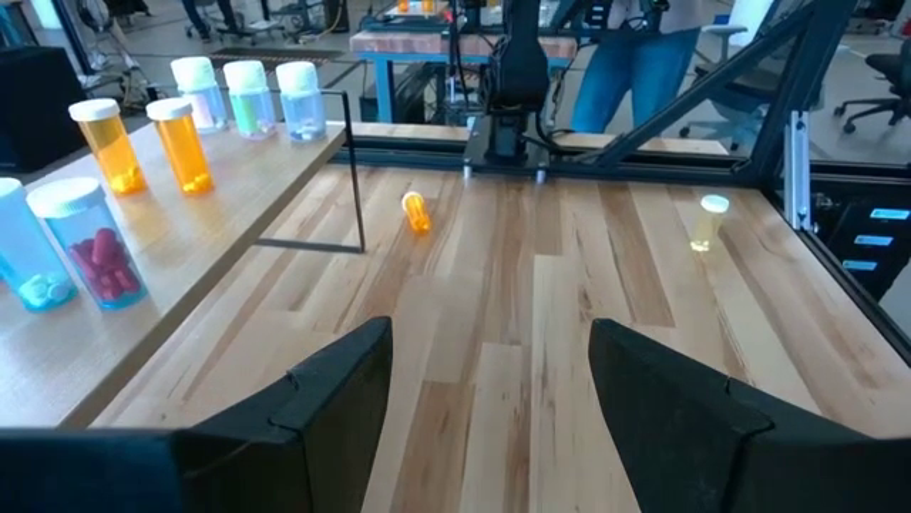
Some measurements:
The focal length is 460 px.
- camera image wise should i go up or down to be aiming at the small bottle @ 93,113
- up
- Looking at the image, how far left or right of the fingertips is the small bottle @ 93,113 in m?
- left: 0.253 m
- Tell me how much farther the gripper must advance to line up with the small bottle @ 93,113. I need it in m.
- 0.220 m
